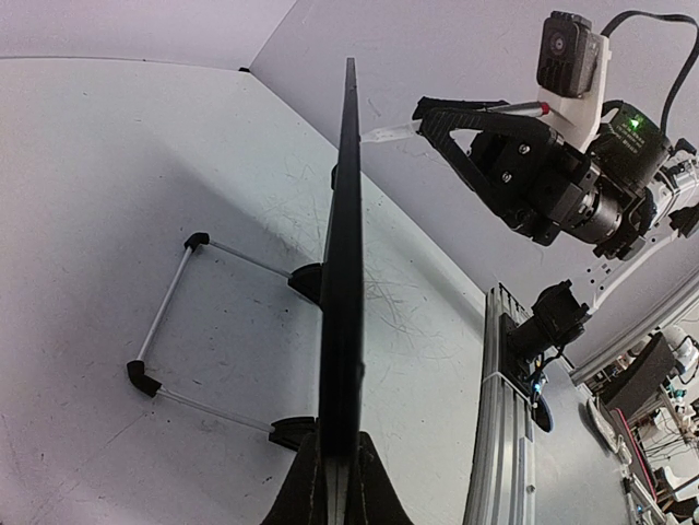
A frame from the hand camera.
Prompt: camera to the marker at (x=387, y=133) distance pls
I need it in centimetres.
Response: Estimated at 20.7 cm.

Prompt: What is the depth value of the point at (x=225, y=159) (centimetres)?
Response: Estimated at 45.1 cm.

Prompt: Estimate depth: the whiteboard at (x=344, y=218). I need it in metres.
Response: Around 0.082 m.

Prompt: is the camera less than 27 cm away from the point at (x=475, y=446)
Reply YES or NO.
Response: NO.

